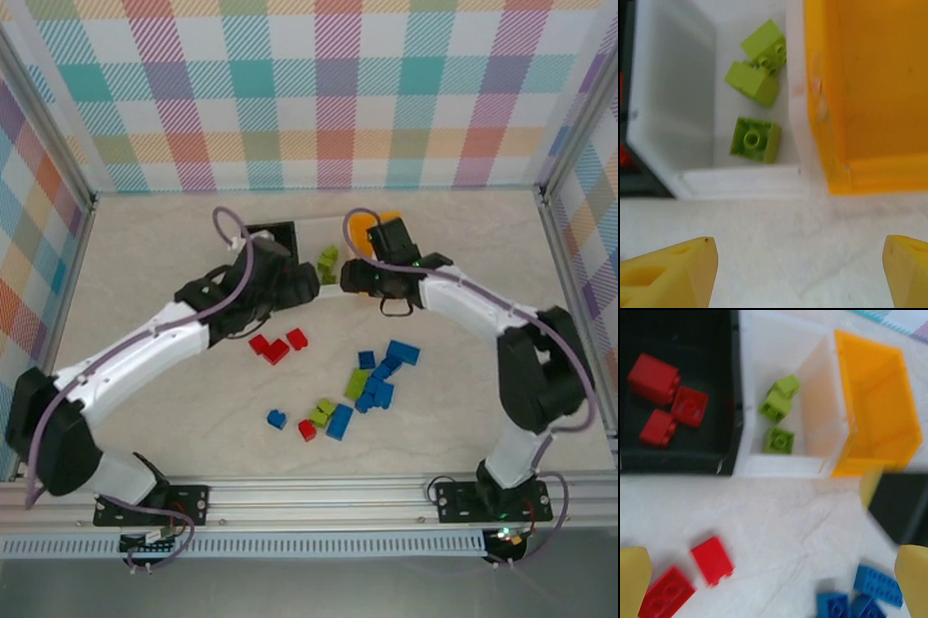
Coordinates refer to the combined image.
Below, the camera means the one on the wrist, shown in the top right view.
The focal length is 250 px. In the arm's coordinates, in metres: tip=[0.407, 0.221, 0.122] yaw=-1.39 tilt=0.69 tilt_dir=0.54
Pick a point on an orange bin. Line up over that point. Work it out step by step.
Orange bin: pixel (901, 83)
Going straight down, the gripper lands at: (838, 224)
Gap right in the picture ≈ 0.052 m
Gap up in the picture ≈ 0.103 m
Picture right, in the arm's axes = (cos(yaw), sin(yaw)) = (cos(-1.39), sin(-1.39)) = (0.180, -0.984)
Picture up, in the arm's axes = (-sin(yaw), cos(yaw)) = (0.984, 0.180)
Move = gap right * picture right + gap up * picture up = 0.052 * (0.180, -0.984) + 0.103 * (0.984, 0.180) = (0.111, -0.033) m
Target = tip + move = (0.407, 0.221) + (0.111, -0.033) = (0.518, 0.188) m
Length of the move = sqrt(0.111^2 + (-0.033)^2) = 0.116 m
Already lined up (within 0.02 m)? 0.116 >= 0.02, so no
